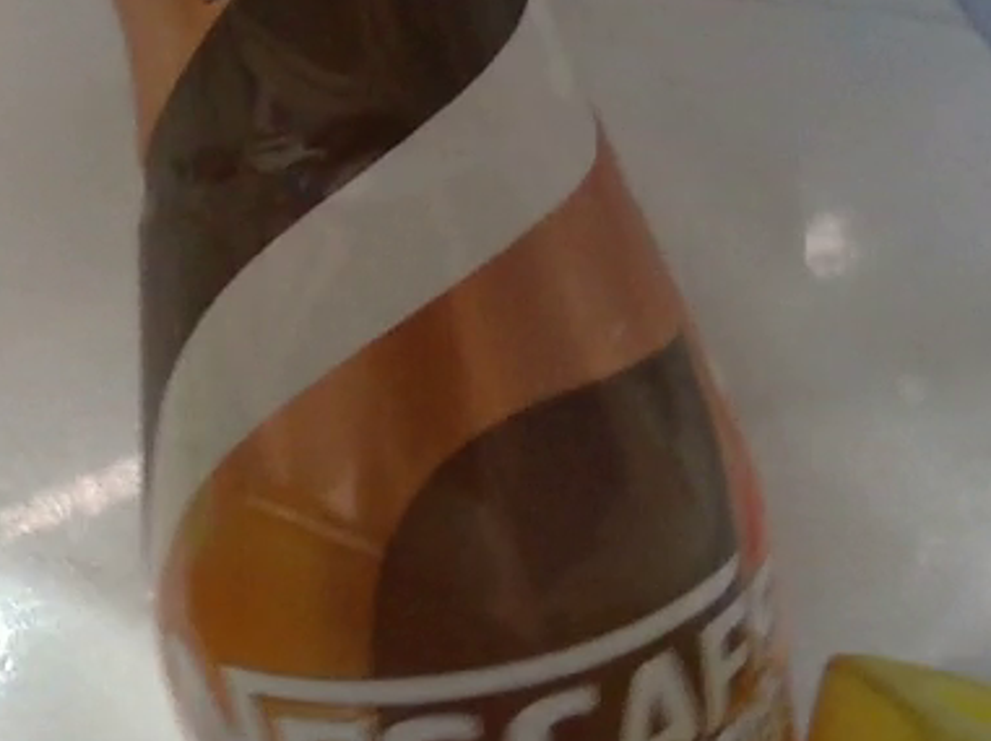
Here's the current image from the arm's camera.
For the hand to aim right at the brown bottle near 464,599, up or down according to its camera? up
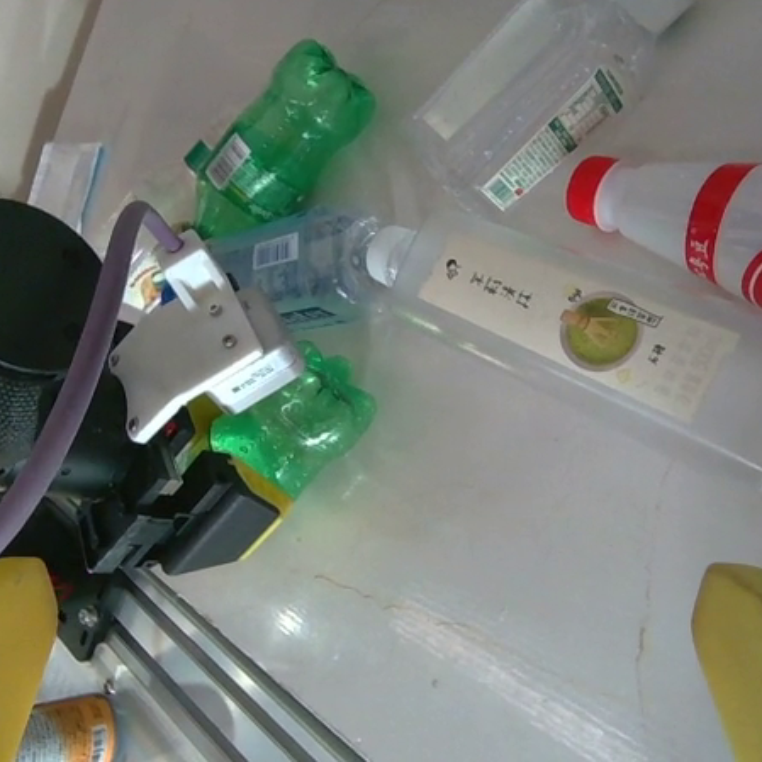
For the hand to aim right at the white-label bottle near 565,61, up or down according to its camera? up
